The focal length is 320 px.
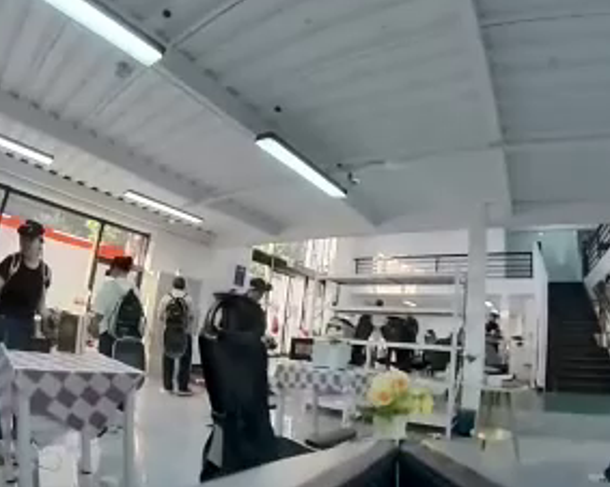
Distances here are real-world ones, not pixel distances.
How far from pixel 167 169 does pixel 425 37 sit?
350.1 centimetres

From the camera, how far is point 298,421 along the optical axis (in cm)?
355.2

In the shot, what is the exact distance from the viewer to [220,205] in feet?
16.11

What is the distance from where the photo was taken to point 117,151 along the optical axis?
12.382 ft

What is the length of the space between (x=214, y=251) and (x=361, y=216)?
2.57 m

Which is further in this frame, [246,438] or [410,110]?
[410,110]

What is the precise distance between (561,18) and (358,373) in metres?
2.85

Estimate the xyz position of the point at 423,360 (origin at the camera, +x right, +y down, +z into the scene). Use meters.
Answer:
(1.551, 1.593, 3.978)

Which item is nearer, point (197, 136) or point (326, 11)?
point (326, 11)

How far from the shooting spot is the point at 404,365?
4110 millimetres

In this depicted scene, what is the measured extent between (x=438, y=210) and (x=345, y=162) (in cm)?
156.5

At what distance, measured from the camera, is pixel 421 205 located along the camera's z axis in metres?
4.18

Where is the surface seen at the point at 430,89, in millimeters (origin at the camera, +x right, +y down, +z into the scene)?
(882, -1191, 2230)

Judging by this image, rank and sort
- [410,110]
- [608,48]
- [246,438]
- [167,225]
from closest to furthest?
1. [246,438]
2. [608,48]
3. [410,110]
4. [167,225]

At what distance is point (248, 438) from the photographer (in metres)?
1.12

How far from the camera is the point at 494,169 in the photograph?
2.78 meters

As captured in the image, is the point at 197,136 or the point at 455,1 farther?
the point at 197,136

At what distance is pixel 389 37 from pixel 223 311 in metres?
1.90

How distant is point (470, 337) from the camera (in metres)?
3.46

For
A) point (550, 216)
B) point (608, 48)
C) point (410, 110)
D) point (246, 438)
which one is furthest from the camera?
point (550, 216)

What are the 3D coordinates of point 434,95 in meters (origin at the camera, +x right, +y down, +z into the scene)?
(0.938, -1.170, 2.281)

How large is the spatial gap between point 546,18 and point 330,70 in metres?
1.48

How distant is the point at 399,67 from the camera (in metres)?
2.12
